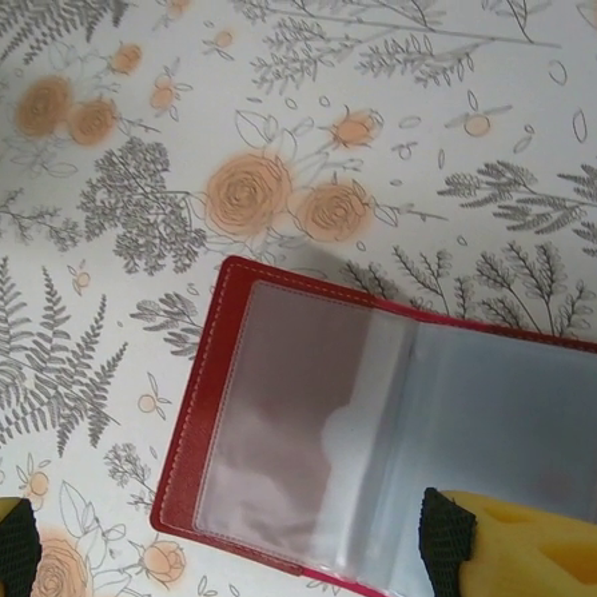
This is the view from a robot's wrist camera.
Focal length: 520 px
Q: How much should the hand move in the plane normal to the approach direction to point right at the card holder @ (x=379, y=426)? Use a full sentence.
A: The alignment correction needed for the card holder @ (x=379, y=426) in gripper coordinates is 5.5 centimeters right and 4.1 centimeters down.
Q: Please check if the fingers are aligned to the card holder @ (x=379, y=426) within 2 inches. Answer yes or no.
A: no
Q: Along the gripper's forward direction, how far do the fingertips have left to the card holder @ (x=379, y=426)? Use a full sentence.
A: The forward offset of the card holder @ (x=379, y=426) from the gripper's fingertips along the approach axis is 8.2 centimeters.
